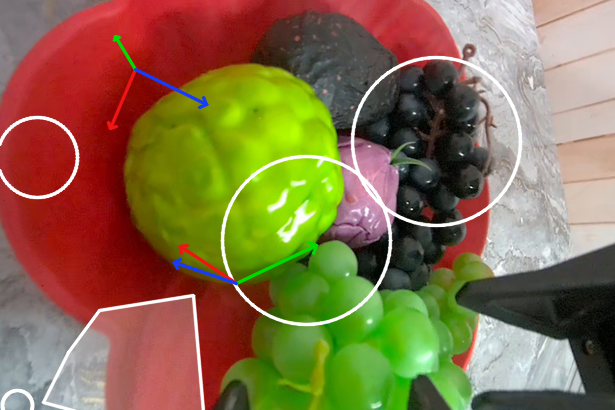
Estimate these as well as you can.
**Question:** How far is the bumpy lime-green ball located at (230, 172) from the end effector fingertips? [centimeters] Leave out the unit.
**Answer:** 6

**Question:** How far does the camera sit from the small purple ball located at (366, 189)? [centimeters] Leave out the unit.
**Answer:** 16

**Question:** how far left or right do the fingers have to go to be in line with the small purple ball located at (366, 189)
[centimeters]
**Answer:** 2 right

